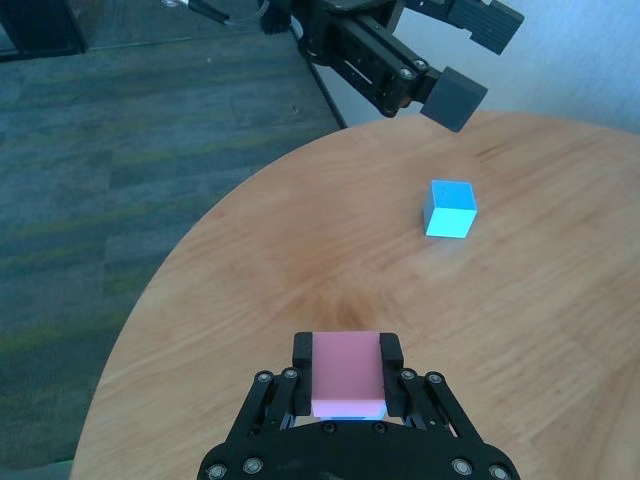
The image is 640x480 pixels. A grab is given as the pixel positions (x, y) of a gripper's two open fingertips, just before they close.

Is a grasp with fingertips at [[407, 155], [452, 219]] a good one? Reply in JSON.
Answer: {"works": false, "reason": "finger_hits_object"}

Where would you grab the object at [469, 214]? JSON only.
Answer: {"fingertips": [[410, 213], [479, 219]]}

